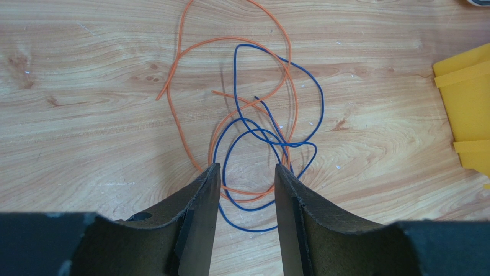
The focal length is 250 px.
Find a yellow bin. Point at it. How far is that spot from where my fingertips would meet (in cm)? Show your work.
Where the fingertips would meet: pixel (247, 172), depth ≈ 14.9 cm
Yellow bin: pixel (461, 72), depth ≈ 29.5 cm
Ahead = object depth - fingertip depth = 29.5 - 14.9 = 14.6 cm
Right of the fingertips ≈ 25.7 cm
Down from the fingertips ≈ -10.1 cm
Straight-line distance = √(ahead² + right² + down²) = √(14.6² + 25.7² + (-10.1)²) = 31.2 cm
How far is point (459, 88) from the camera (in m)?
0.31
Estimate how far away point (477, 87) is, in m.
0.29
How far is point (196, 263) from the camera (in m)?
0.08
